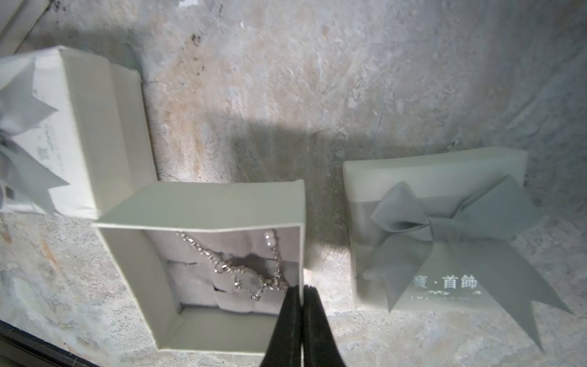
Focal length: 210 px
Query: I'm aiming for the box at pixel (x=90, y=143): left or right from here?
Result: I'm going with left.
Query: How much farther forward along the gripper's axis is the box at pixel (x=90, y=143) than the fingertips?
Result: Close to 0.033 metres.
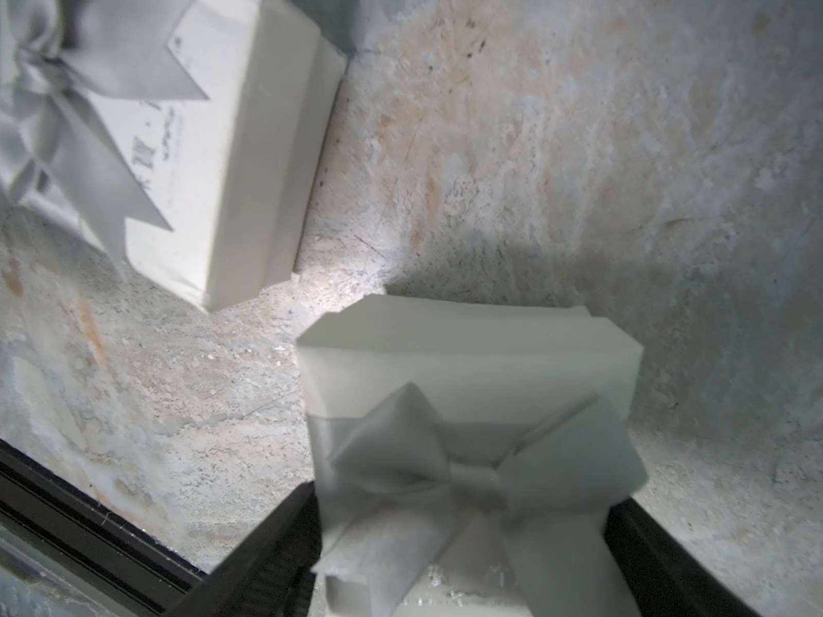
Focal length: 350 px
Query: I'm aiming for the grey ribbon bow at pixel (x=88, y=43): left or right from here?
Result: I'm going with left.
Query: How much farther forward along the gripper's axis is the grey ribbon bow at pixel (x=88, y=43) than the fingertips?
Result: Close to 0.032 metres.
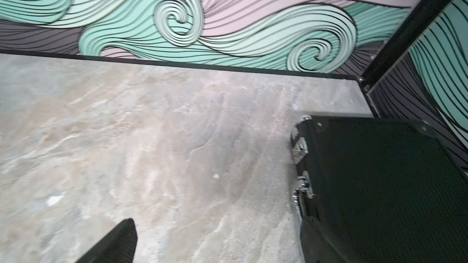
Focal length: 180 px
Query: I'm aiming for the black case at pixel (x=379, y=190): left or right from here?
Result: I'm going with right.
Query: How much farther forward along the gripper's axis is the black case at pixel (x=379, y=190) than the fingertips?
Result: Close to 0.114 metres.
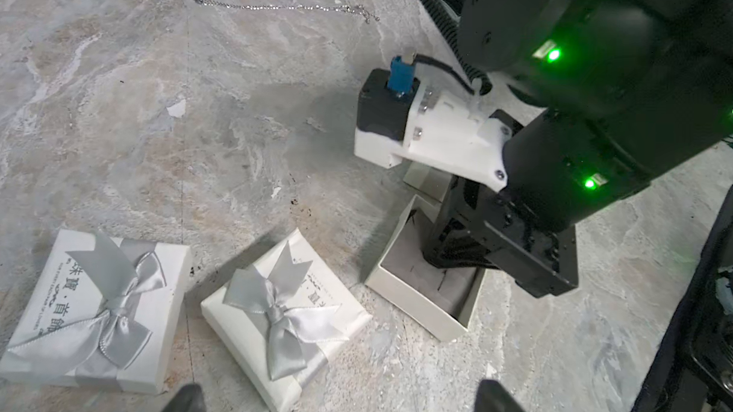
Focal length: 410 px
Query: I'm aiming for the white box at pixel (x=67, y=301): left or right from here?
Result: I'm going with left.
Query: How much farther forward along the gripper's axis is the smaller box at pixel (x=433, y=294) than the fingertips?
Result: Close to 0.154 metres.
